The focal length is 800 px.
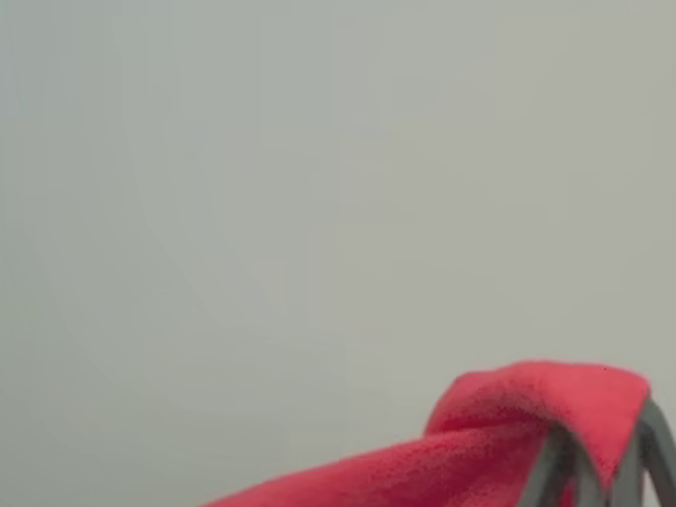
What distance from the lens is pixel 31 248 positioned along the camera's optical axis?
93.3cm

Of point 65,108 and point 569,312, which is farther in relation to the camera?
point 65,108

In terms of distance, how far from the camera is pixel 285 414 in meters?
0.792

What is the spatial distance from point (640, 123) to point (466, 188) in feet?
0.491

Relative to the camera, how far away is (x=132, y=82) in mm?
817

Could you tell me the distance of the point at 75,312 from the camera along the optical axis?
0.918m

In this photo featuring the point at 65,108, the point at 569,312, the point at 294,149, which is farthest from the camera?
the point at 65,108

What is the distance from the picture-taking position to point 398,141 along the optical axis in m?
0.675

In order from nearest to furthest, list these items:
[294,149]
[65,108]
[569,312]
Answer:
[569,312], [294,149], [65,108]

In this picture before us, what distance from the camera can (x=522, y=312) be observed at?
0.636 metres

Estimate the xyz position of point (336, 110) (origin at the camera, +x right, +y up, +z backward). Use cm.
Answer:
(0.2, 11.5, -70.3)

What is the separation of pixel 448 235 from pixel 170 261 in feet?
0.955

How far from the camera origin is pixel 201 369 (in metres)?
0.840

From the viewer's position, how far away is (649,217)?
563 mm

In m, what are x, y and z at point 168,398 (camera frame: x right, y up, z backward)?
(-0.161, -0.145, -0.871)

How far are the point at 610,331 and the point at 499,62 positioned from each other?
0.716ft

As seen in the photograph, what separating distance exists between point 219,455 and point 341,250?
0.265 meters

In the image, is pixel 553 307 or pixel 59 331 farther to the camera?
pixel 59 331

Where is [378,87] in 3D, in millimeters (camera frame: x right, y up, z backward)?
(34, 130, -677)

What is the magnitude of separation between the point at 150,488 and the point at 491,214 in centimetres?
49.5

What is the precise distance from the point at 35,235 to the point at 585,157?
1.894ft

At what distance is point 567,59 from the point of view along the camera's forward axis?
58.2 cm
